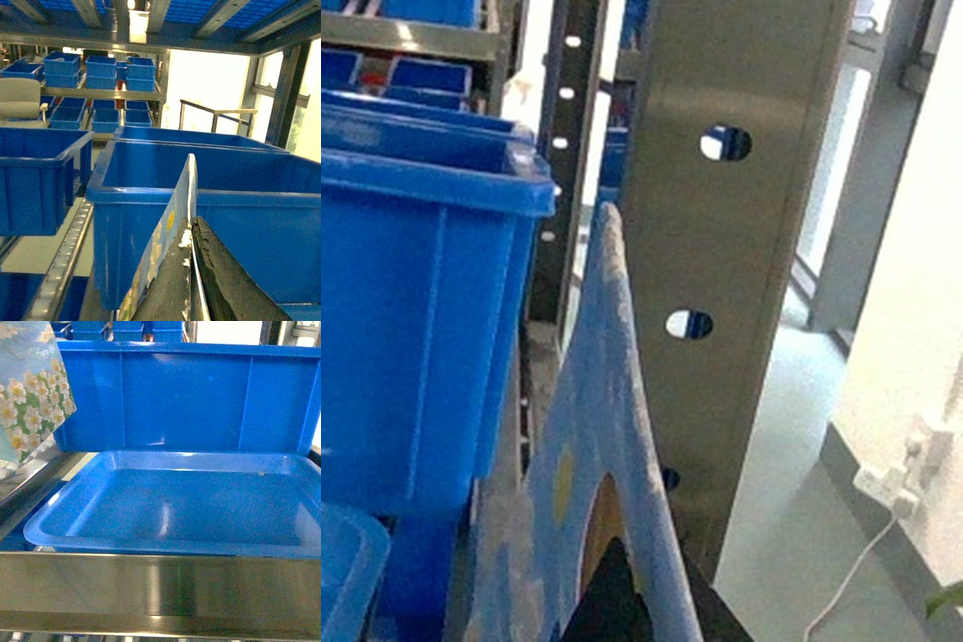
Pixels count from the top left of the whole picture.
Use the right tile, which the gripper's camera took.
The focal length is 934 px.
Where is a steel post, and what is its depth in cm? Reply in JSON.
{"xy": [764, 124], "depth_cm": 23.9}
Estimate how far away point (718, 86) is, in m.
0.24
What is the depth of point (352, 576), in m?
0.36
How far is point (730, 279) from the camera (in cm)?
25.6
